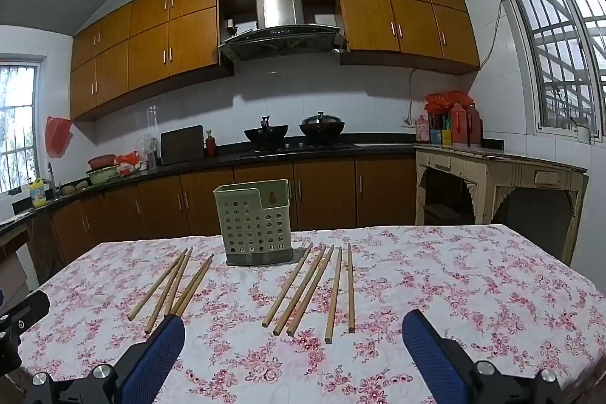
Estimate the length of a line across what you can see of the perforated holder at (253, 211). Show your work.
Physical span ≈ 12.3 cm
Edges: (221, 227), (289, 220)
Apparent span = √((289 - 221)² + (227 - 220)²) = 68 px
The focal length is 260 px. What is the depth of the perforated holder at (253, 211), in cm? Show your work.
Distance = focal length × physical span / apparent span = 260 × 12.3 / 68 = 47.0 cm
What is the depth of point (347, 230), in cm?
60.7
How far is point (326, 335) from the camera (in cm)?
28.7
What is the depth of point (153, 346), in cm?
8.0
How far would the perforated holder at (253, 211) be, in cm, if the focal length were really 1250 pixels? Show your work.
Distance = focal length × physical span / apparent span = 1250 × 12.3 / 68 = 226.1 cm
